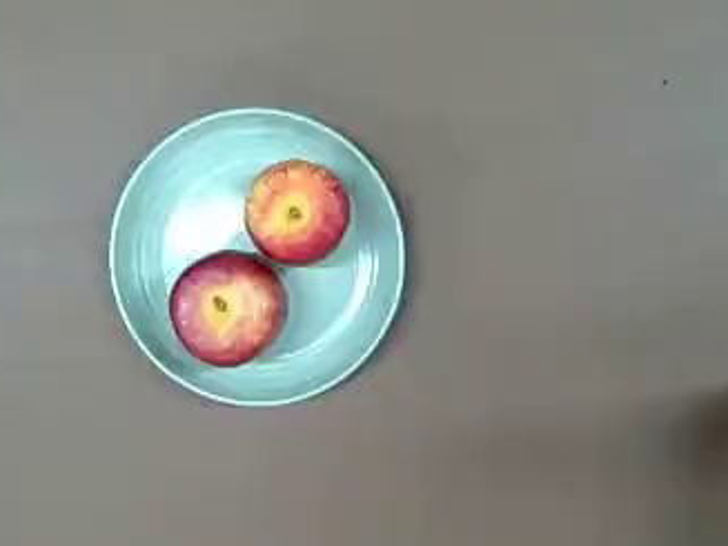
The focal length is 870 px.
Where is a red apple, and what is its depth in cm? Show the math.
Pixel: (225, 299)
Endpoints: (187, 347), (268, 265)
Size in the image = √((268 - 187)² + (347 - 265)²) = 115 px
True size ≈ 7.4 cm
Depth = focal length × true size / size in the image = 870 × 7.4 / 115 = 56.0 cm
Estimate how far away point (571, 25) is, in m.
0.588
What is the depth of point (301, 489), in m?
0.631
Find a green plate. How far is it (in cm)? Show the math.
Pixel: (181, 201)
Endpoints: (110, 257), (404, 257)
Size in the image = 404 - 110 = 294 px
True size ≈ 19.9 cm
Depth = focal length × true size / size in the image = 870 × 19.9 / 294 = 58.9 cm
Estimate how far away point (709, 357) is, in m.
0.615
